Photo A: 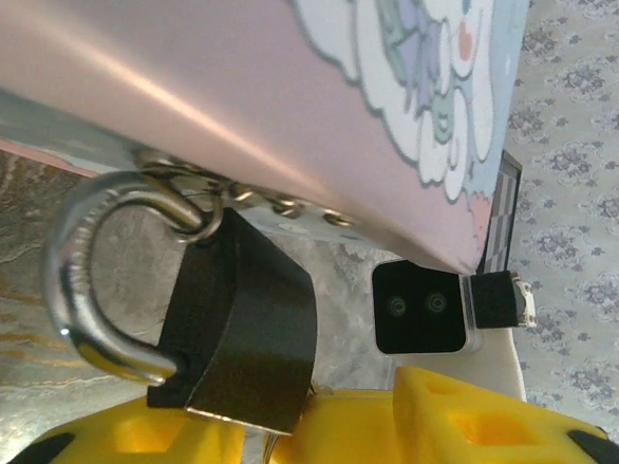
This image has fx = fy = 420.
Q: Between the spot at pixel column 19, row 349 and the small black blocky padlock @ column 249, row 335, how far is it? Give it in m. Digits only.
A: 0.06
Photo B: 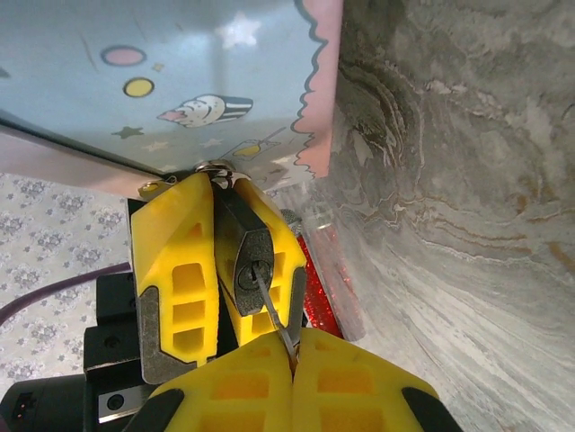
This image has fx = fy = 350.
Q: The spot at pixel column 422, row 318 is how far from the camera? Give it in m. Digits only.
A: 0.17
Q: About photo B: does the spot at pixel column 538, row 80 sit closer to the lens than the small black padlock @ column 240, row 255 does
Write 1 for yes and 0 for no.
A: 1
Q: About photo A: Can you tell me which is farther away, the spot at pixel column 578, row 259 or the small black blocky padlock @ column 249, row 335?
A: spot at pixel column 578, row 259
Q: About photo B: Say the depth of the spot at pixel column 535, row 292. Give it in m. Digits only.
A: 0.09
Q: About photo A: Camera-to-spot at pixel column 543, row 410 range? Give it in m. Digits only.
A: 0.07
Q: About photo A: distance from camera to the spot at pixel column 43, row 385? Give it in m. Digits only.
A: 0.09
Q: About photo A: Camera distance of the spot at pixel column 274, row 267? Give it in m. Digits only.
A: 0.08
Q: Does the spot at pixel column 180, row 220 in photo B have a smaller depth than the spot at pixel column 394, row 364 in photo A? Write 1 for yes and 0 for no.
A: 1
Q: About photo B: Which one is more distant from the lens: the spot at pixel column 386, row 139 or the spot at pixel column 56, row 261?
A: spot at pixel column 56, row 261
